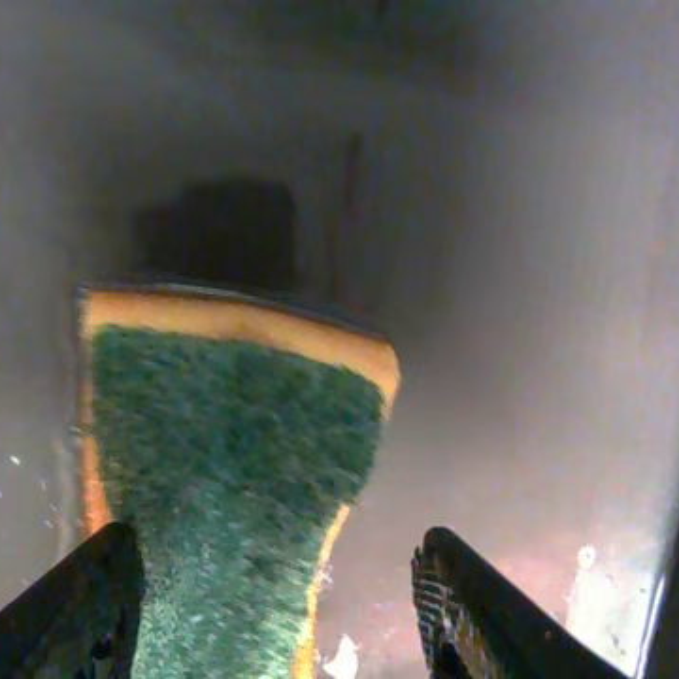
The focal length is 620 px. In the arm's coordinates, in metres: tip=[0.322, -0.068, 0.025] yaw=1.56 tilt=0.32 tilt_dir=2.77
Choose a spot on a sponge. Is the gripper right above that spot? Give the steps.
Sponge: at (238, 389)
Spot straight below the gripper: (272, 550)
Error right in the image: about -0.005 m
Error up in the image: about 0.027 m
Image right, in the arm's axes = (cos(yaw), sin(yaw)) = (cos(1.56), sin(1.56)) = (0.011, 1.000)
Image up, in the arm's axes = (-sin(yaw), cos(yaw)) = (-1.000, 0.011)
Move = error right * image right + error up * image up = -0.005 * (0.011, 1.000) + 0.027 * (-1.000, 0.011) = (-0.027, -0.005) m
Goal = tip + move = (0.322, -0.068) + (-0.027, -0.005) = (0.295, -0.073) m
Length of the move = sqrt((-0.027)^2 + (-0.005)^2) = 0.027 m
Lined up (within 0.02 m)? 0.027 >= 0.02, so no
